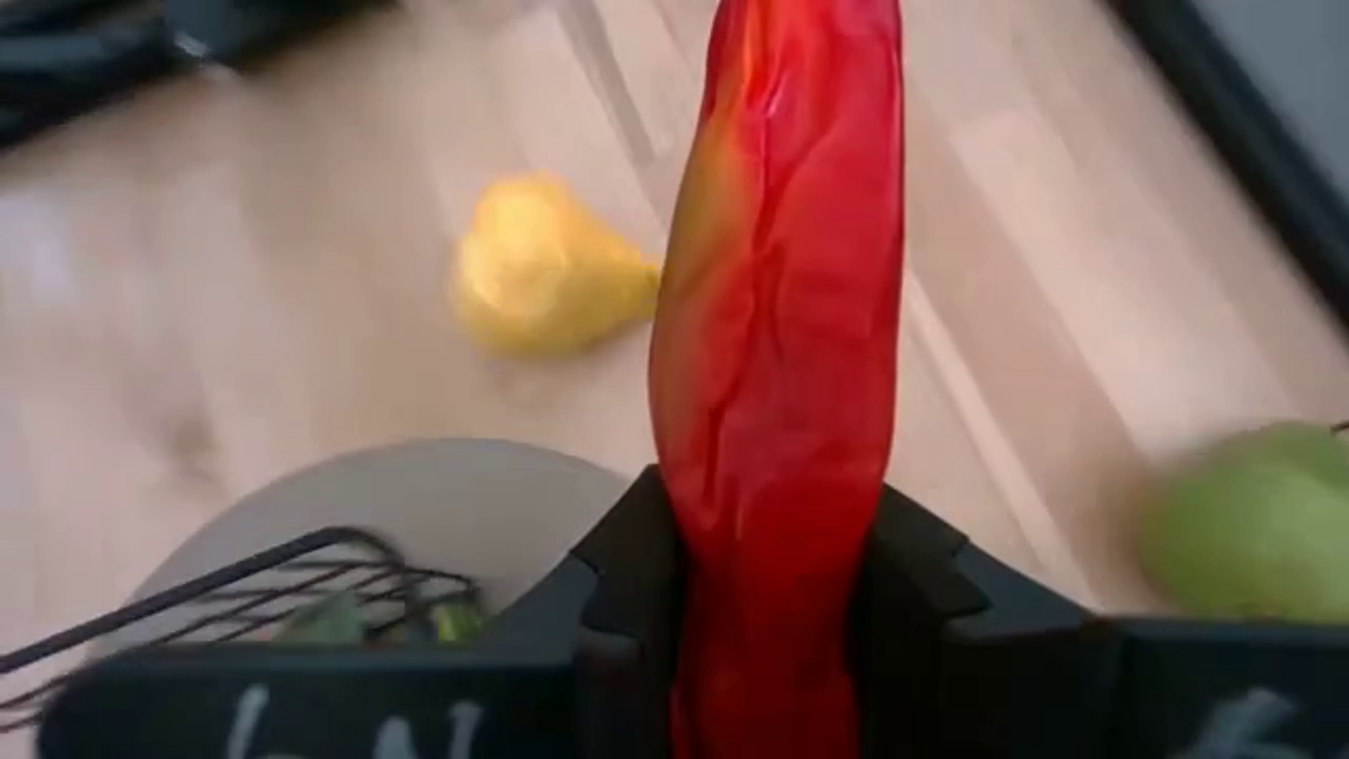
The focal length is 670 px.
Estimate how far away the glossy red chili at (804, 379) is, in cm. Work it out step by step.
Real size: about 2.9 cm
Endpoints: (649, 372), (897, 384)
Size in the image = sqrt((897 - 649)^2 + (384 - 372)^2) = 248 px
Depth = focal length * real size / size in the image = 670 * 2.9 / 248 = 7.8 cm
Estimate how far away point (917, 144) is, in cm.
33.2
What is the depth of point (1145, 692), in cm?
3.5
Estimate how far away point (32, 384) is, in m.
0.352
